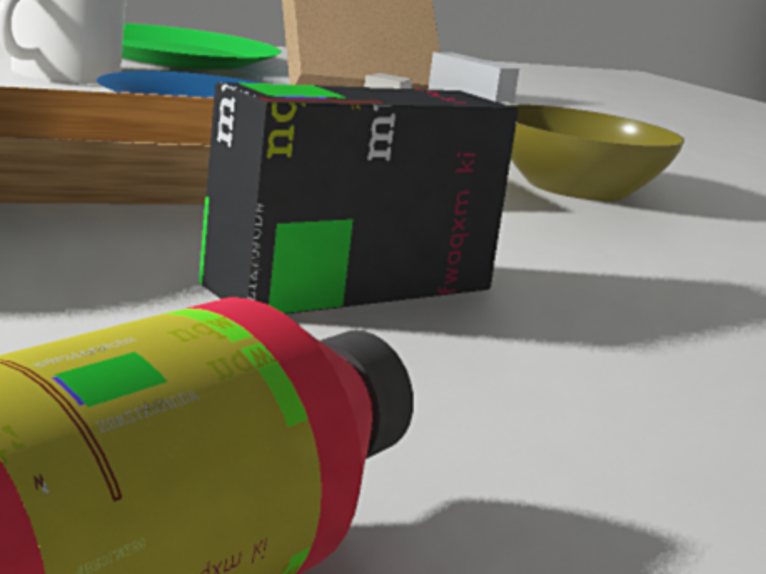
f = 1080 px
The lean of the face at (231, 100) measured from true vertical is 1°.
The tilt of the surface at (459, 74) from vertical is 0°.
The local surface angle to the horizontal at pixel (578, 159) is 61°.
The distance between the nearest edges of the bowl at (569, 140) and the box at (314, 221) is 6 inches.
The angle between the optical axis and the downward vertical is 72°.
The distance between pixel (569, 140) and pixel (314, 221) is 10 inches.
